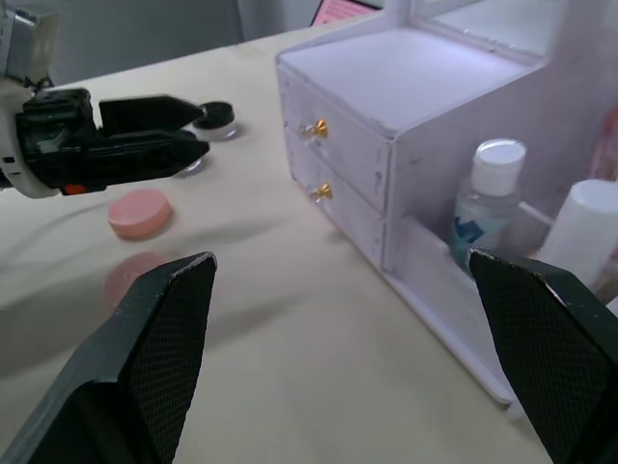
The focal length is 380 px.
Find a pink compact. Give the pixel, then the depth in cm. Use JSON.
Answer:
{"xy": [140, 214], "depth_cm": 32.4}

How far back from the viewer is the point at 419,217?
227 millimetres

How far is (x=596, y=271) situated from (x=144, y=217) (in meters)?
0.31

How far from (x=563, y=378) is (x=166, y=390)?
0.231 ft

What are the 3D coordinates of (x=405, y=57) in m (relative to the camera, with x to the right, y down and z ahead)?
(0.069, -0.122, 0.266)

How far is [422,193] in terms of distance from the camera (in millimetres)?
216

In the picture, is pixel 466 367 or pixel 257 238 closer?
pixel 466 367

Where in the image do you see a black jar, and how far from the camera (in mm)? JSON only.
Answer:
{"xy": [213, 118], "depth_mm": 432}

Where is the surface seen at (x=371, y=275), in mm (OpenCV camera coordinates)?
(45, 31, 268)

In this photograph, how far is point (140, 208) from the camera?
0.33 metres

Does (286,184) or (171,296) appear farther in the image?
(286,184)

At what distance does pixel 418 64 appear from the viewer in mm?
255

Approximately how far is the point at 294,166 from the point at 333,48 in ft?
0.34

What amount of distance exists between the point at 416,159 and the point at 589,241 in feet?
0.28

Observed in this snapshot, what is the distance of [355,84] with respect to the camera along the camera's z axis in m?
0.24

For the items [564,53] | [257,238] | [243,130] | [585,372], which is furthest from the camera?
[243,130]

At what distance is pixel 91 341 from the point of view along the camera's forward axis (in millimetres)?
62

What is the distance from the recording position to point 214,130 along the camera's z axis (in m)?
0.43

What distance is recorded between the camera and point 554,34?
19.7cm
